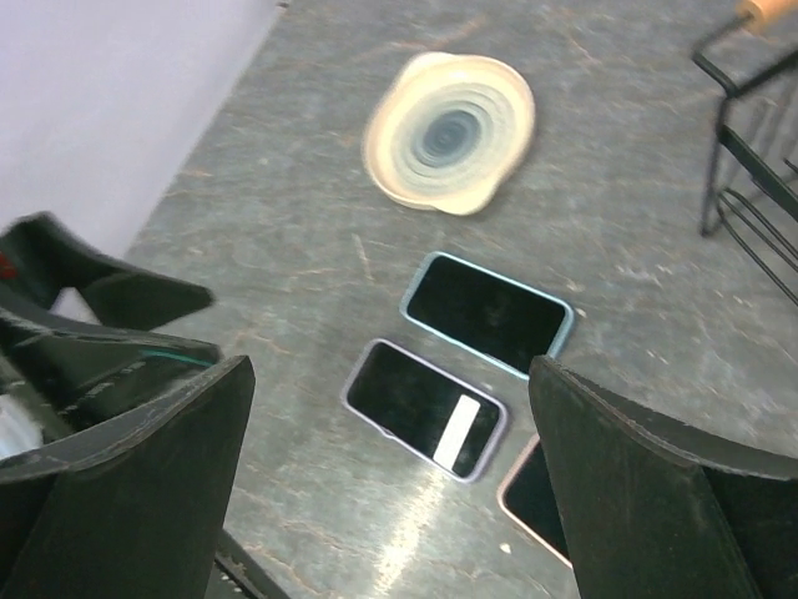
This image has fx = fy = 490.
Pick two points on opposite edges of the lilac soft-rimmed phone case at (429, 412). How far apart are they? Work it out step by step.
Actual span ≈ 15.9 cm
Edges: (352, 368), (494, 450)
Span in the image = sqrt((494 - 352)^2 + (450 - 368)^2) = 164 px
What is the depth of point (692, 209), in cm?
41.4
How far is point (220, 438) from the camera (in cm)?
12.2
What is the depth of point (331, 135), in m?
0.62
